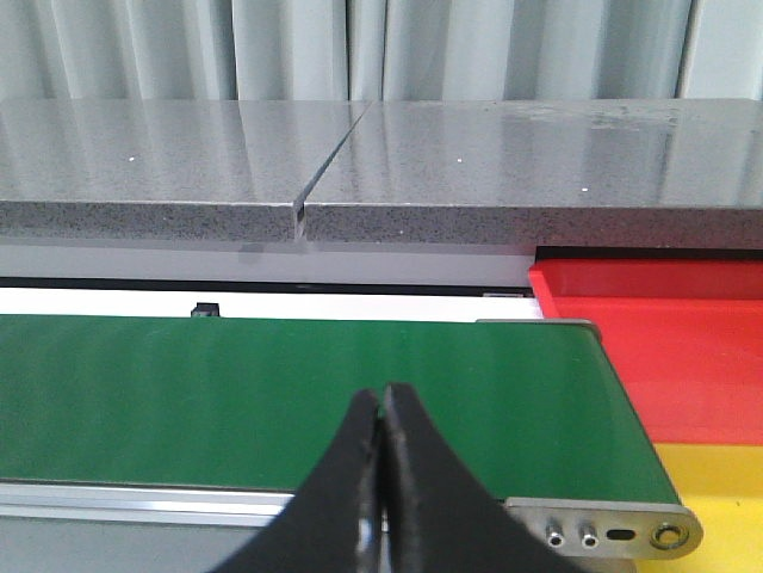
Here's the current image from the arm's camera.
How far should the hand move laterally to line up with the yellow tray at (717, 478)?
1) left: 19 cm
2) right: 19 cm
2)
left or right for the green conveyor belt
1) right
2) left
2)
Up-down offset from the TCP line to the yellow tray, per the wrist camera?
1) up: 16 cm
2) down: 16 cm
2)
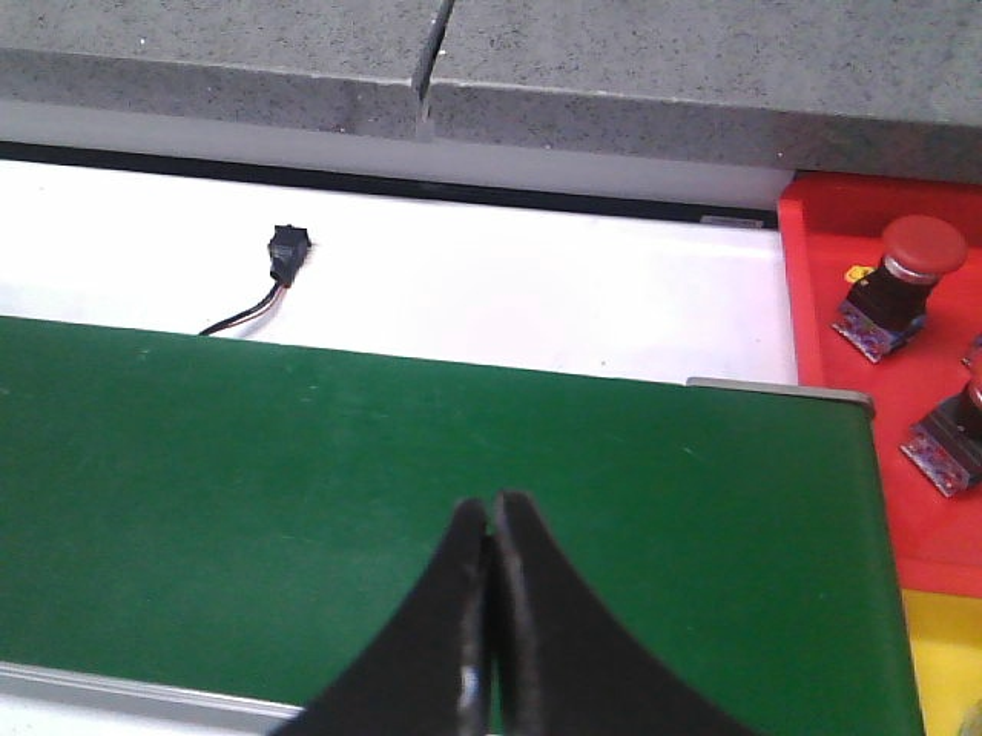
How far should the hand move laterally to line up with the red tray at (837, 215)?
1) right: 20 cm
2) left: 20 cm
1)
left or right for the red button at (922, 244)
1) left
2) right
2)
